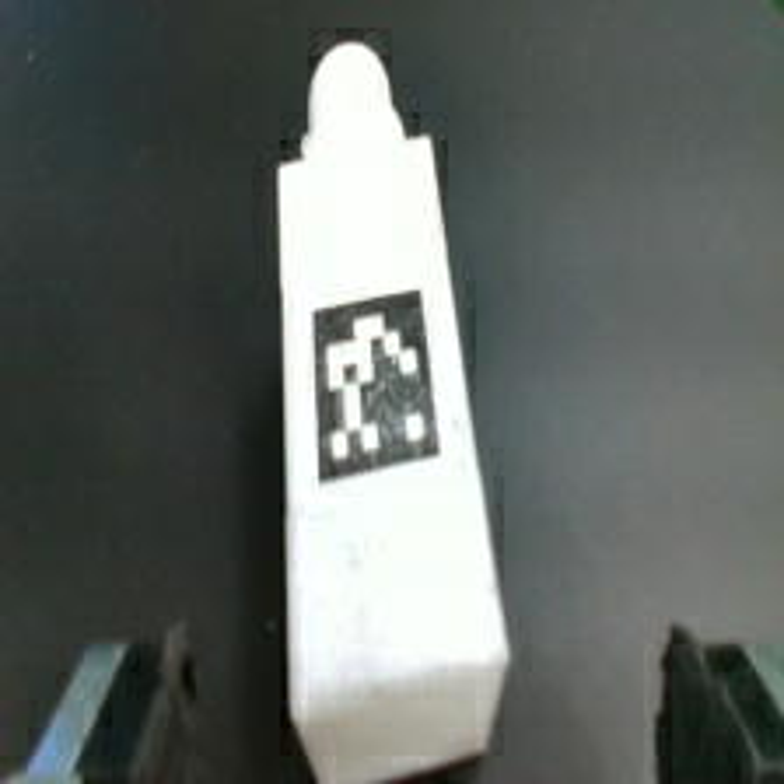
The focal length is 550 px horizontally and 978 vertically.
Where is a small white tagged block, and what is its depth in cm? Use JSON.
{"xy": [397, 649], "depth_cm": 7.9}
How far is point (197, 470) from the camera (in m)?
0.123
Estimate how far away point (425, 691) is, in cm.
7.9
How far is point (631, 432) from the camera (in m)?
0.125
